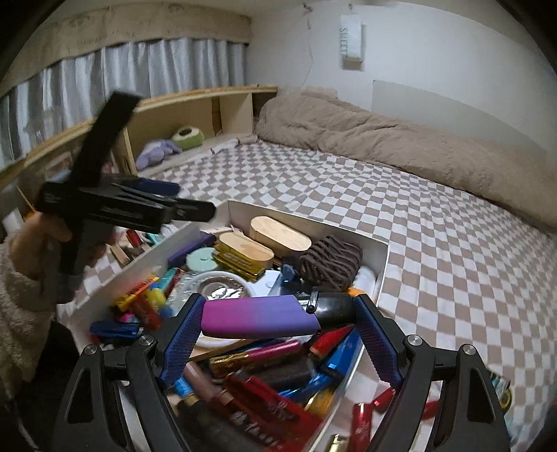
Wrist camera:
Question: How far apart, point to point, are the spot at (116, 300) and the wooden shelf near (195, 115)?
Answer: 1.132 metres

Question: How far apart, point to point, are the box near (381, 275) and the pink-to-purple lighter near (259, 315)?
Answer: 0.166 metres

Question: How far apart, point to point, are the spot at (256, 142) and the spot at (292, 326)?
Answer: 1.069 metres

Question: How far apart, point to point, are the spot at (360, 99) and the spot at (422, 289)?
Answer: 1.104 metres

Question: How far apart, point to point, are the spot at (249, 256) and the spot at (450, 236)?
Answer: 0.504 metres

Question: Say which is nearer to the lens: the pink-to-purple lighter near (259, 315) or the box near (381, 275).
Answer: the pink-to-purple lighter

